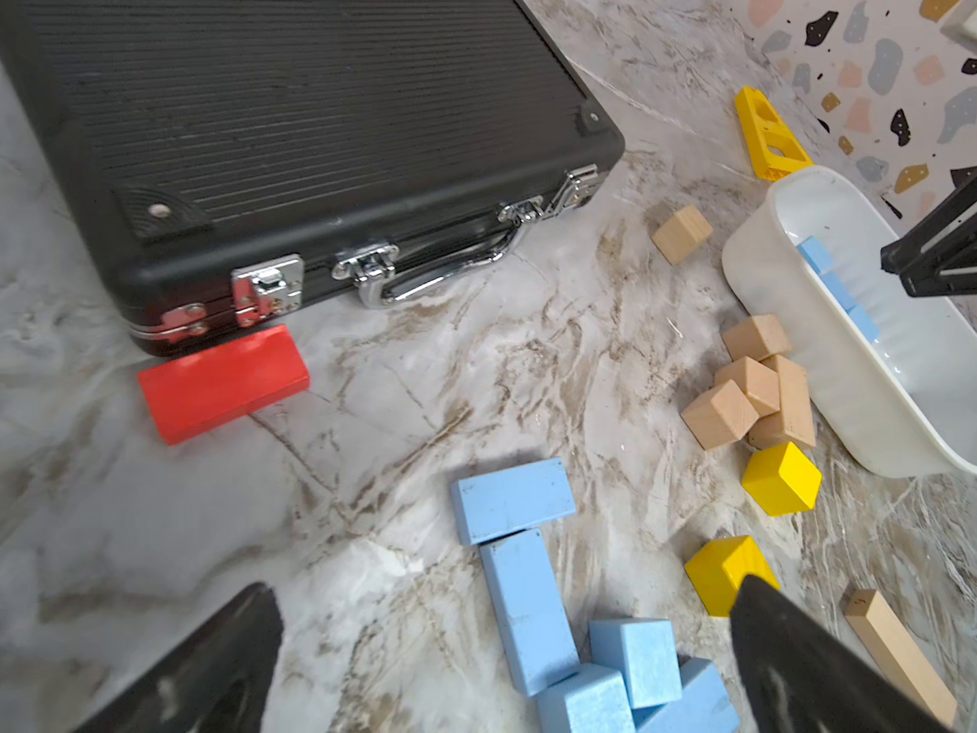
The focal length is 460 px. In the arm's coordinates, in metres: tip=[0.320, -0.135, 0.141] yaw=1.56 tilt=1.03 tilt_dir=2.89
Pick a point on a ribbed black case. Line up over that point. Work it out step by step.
Ribbed black case: at (308, 90)
Spot straight below the gripper: (395, 612)
Gap right in the picture ≈ -0.078 m
Gap up in the picture ≈ 0.205 m
Picture right, in the arm's axes = (cos(yaw), sin(yaw)) = (cos(1.56), sin(1.56)) = (0.011, 1.000)
Picture up, in the arm's axes = (-sin(yaw), cos(yaw)) = (-1.000, 0.011)
Move = gap right × picture right + gap up × picture up = -0.078 × (0.011, 1.000) + 0.205 × (-1.000, 0.011) = (-0.206, -0.076) m
Goal = tip + move = (0.320, -0.135) + (-0.206, -0.076) = (0.114, -0.211) m
Length of the move = √((-0.206)² + (-0.076)²) = 0.220 m
Lined up already (within 0.02 m)? 0.220 ≥ 0.02, so no
